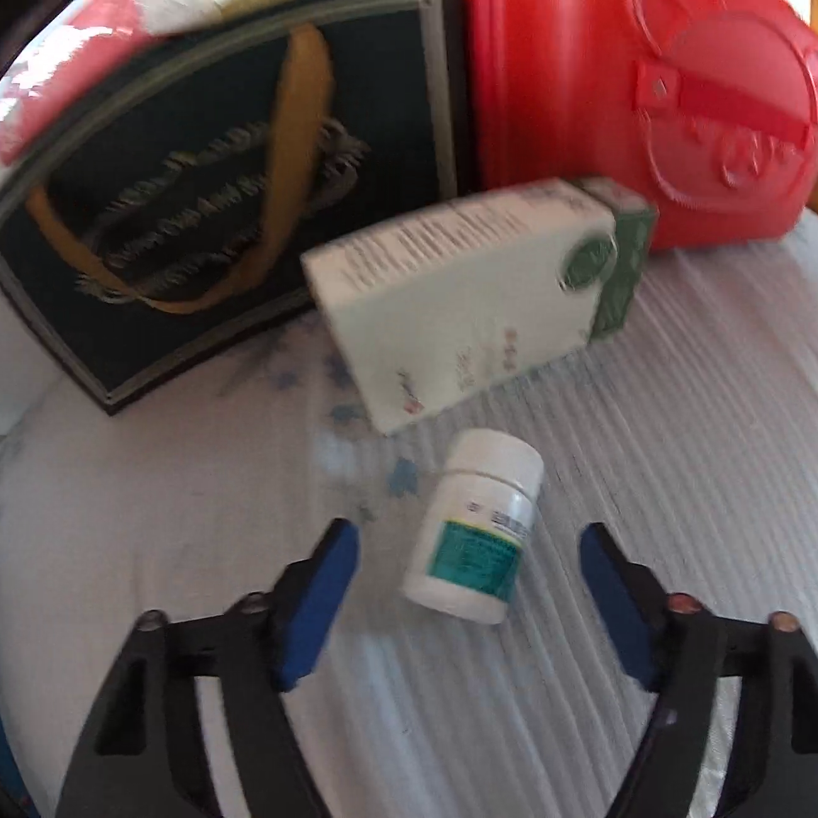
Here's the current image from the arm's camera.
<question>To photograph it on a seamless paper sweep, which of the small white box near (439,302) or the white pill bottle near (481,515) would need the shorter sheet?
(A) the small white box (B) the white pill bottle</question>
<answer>B</answer>
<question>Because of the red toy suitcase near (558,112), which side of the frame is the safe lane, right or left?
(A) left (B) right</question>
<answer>A</answer>
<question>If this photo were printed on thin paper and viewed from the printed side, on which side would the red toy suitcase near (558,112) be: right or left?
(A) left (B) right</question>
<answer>B</answer>
